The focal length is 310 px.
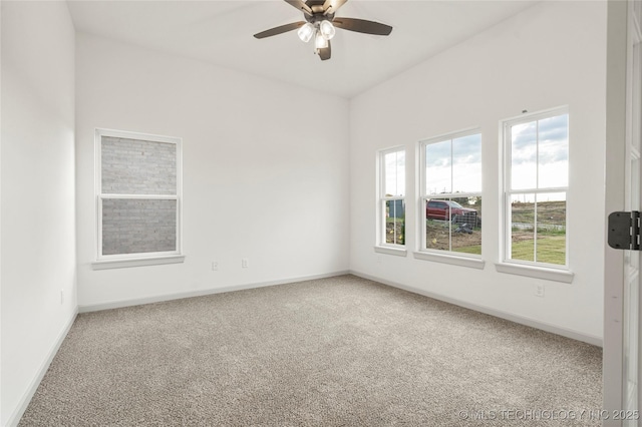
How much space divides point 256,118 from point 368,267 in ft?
9.85

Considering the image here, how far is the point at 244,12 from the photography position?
3.19 m

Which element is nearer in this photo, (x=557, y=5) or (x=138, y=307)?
(x=557, y=5)

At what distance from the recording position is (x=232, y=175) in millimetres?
4543

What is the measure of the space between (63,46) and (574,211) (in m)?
5.05

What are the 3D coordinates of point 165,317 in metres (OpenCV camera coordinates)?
(-1.71, 1.14, 3.43)

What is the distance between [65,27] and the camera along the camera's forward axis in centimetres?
310

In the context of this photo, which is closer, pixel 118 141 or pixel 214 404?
pixel 214 404

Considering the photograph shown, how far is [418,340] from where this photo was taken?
2830 mm

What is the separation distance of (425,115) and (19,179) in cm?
416

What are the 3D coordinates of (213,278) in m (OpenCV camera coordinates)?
(-1.51, 0.91, 4.38)

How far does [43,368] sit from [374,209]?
430 cm

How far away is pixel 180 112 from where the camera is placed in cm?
415

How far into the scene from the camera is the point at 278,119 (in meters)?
4.96

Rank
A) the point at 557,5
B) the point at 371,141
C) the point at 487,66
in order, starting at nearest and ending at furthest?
the point at 557,5 → the point at 487,66 → the point at 371,141

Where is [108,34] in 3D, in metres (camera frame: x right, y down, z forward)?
(-2.45, -2.07, 3.61)

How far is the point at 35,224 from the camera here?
7.01 feet

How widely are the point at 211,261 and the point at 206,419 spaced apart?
9.18ft

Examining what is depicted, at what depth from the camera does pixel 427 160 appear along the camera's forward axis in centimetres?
440

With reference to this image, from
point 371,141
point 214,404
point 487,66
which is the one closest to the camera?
point 214,404

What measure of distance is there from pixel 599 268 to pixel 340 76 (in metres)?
3.90

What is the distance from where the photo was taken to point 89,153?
3.59 meters

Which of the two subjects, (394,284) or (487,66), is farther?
(394,284)
